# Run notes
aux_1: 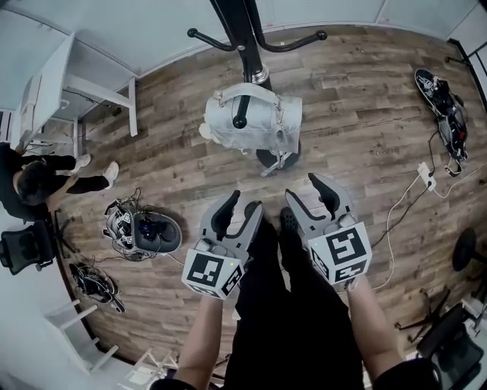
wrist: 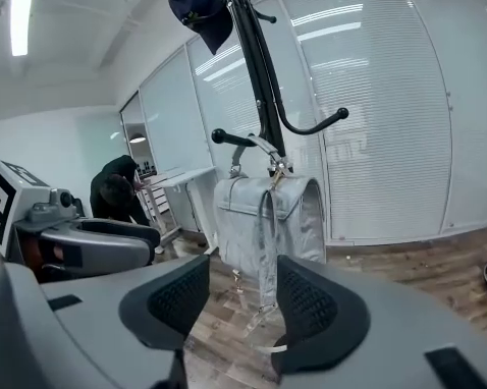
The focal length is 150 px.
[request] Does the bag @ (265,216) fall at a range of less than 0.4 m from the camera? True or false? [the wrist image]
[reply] True.
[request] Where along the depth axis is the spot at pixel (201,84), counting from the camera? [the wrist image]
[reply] 1.325 m.
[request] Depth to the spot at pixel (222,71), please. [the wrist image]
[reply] 1.184 m.
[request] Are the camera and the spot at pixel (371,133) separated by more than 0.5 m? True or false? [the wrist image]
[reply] True.
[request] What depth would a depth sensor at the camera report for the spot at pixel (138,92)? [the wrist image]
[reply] 1.819 m.
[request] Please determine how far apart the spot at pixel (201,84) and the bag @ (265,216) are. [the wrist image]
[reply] 1.670 m.
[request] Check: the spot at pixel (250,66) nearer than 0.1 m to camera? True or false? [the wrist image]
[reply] False.
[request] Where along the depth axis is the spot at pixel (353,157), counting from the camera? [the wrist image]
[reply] 1.029 m.
